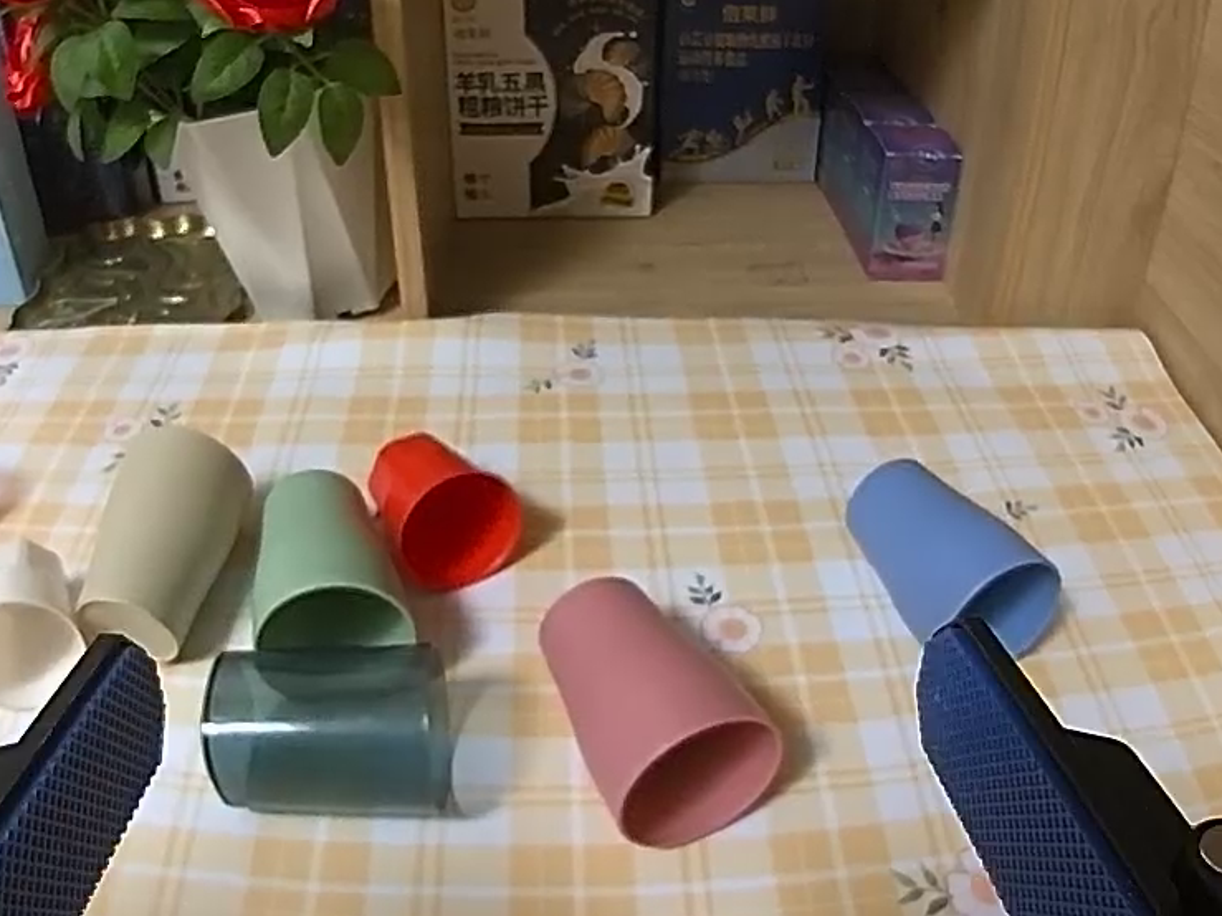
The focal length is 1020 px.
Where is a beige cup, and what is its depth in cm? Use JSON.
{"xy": [176, 506], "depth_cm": 47.8}
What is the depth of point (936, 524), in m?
0.454
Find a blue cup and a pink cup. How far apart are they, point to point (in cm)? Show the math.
Blue cup: at (946, 559), depth ≈ 43.4 cm
Pink cup: at (625, 663), depth ≈ 39.1 cm
Gap across the image ≈ 15.5 cm
Depth gap = 43.4 - 39.1 = 4.3 cm
Distance = √(gap across the image² + depth gap²) = √(15.5² + 4.3²) = 16.1 cm
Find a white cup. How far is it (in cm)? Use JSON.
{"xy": [19, 640], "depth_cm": 43.5}
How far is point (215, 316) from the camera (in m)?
0.787
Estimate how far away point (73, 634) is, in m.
0.440
